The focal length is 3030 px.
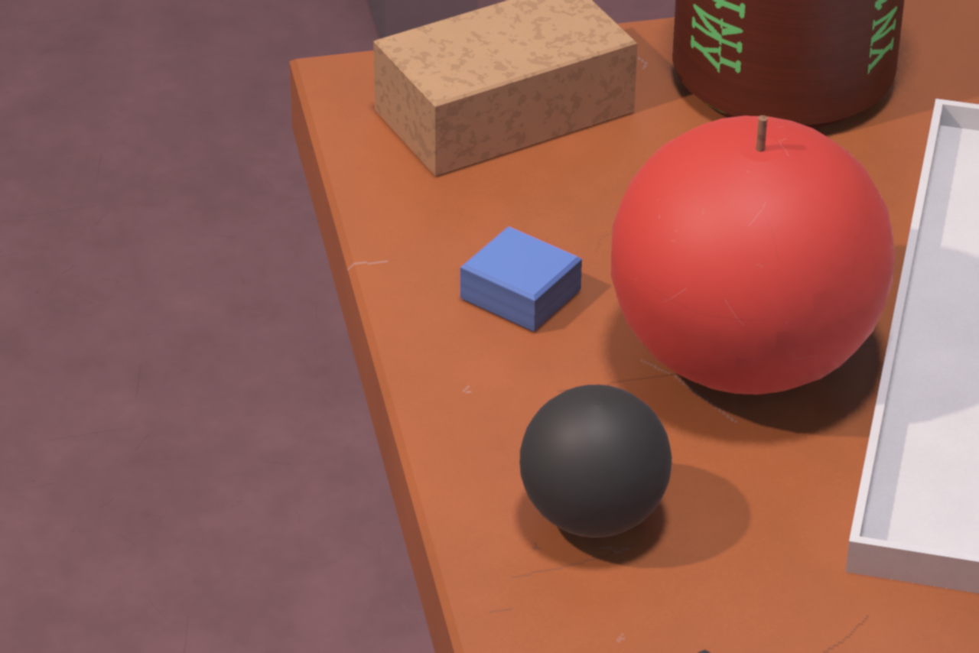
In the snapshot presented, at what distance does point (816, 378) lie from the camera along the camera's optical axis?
826 millimetres

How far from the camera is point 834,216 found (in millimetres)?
802

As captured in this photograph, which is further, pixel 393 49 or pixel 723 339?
pixel 393 49

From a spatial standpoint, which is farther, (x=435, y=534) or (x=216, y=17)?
(x=216, y=17)

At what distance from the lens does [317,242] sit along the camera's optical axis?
2427 mm

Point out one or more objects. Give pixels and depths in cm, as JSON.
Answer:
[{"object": "box", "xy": [503, 79], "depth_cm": 91.4}]

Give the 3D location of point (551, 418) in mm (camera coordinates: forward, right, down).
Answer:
(781, 16, 24)

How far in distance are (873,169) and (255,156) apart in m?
1.62

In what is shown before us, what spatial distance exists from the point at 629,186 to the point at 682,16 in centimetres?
12.2

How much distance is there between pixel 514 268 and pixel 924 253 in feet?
0.40

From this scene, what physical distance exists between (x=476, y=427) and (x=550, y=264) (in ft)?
0.20

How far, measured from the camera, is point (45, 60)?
2.62 metres

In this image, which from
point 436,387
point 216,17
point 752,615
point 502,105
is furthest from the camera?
point 216,17

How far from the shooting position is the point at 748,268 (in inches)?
31.33

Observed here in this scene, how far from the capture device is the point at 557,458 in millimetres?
775

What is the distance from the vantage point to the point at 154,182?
2487mm

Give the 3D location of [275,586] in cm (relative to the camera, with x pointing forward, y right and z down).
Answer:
(212.2, -15.0, 18.2)

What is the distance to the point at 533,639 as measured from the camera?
2.523ft
